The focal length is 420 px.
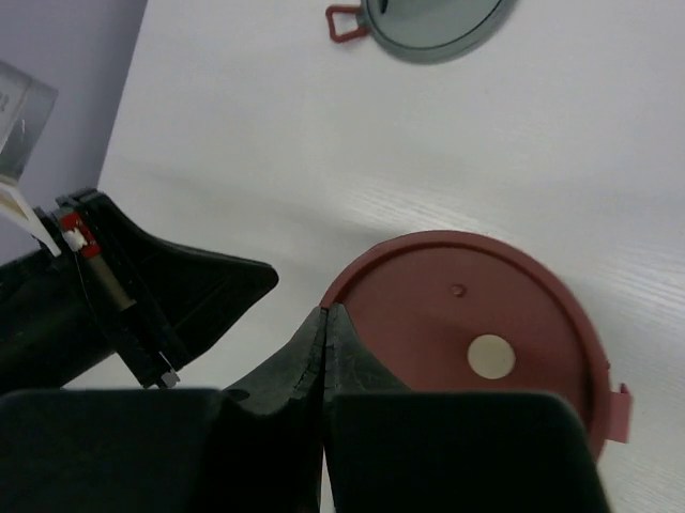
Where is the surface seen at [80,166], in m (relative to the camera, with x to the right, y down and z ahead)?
(-0.373, -0.132, 0.592)

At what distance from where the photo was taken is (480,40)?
0.367 meters

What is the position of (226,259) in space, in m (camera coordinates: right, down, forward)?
(-0.072, 0.000, 0.256)

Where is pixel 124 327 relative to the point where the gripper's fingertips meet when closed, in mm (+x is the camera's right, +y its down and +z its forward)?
(-102, 14, 55)

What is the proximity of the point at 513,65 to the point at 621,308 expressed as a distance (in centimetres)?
21.5

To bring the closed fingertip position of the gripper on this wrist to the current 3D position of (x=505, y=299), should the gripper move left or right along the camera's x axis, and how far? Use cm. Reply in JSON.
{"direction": "right", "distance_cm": 8.1}

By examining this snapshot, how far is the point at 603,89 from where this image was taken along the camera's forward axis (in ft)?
1.072

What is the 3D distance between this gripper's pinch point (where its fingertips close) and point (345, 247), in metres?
0.261

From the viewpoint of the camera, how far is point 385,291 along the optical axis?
0.221m

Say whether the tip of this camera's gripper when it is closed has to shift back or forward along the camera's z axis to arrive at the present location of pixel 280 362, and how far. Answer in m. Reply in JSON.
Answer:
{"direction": "back", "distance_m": 0.057}

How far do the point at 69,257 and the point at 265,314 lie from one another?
0.267 meters

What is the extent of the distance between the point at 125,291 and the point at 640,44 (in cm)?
39.4

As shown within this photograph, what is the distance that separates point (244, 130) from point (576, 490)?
0.484 meters

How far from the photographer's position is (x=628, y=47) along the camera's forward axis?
322mm

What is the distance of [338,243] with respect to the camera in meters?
0.412

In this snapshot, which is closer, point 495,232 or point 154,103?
point 495,232

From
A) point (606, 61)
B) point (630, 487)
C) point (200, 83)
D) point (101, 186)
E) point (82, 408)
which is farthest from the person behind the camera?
point (101, 186)

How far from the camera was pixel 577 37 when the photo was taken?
13.26 inches

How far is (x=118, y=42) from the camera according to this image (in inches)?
22.93

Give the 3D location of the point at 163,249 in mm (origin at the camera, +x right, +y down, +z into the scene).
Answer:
(-96, -5, 223)

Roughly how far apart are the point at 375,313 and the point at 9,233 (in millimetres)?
555

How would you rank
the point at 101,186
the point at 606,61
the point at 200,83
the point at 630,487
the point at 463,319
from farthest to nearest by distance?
the point at 101,186 > the point at 200,83 > the point at 606,61 > the point at 630,487 > the point at 463,319

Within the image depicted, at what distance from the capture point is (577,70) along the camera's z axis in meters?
0.335

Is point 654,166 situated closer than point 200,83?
Yes

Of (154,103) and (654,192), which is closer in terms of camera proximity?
(654,192)

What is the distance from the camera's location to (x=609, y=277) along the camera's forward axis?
0.318 metres
